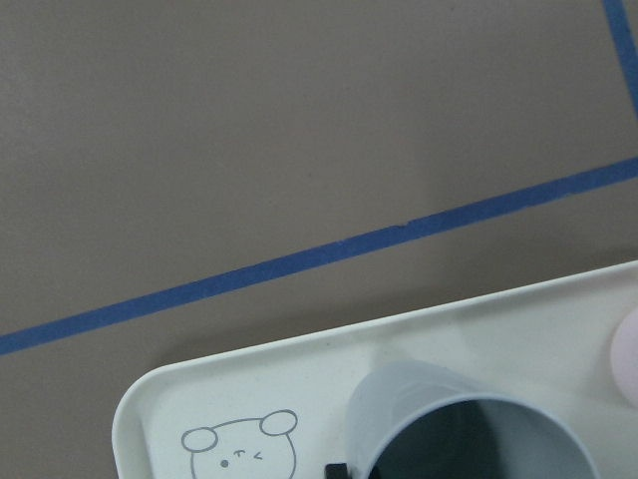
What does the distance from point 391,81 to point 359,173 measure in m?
0.05

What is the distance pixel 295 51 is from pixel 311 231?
0.310 ft

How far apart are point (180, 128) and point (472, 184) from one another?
15.4cm

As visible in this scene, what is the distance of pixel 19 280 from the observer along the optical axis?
244 millimetres

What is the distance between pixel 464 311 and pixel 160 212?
0.16 metres

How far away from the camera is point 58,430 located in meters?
0.24

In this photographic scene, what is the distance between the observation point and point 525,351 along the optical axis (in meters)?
0.23

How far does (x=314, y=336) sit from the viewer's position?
0.23 meters

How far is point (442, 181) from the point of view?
237mm

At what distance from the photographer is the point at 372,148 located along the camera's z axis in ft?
0.78

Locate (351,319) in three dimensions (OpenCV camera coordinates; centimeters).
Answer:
(1.6, 3.9, 23.6)

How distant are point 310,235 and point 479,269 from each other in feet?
0.29

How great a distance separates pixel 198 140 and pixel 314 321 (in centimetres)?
11.2

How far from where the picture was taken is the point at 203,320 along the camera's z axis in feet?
0.78

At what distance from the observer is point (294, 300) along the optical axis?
237mm

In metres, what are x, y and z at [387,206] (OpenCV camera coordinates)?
(0.035, -0.018, 0.237)

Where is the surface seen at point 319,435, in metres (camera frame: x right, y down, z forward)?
(0.000, 0.097, 0.232)

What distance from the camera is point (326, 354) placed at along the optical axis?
23.2 cm
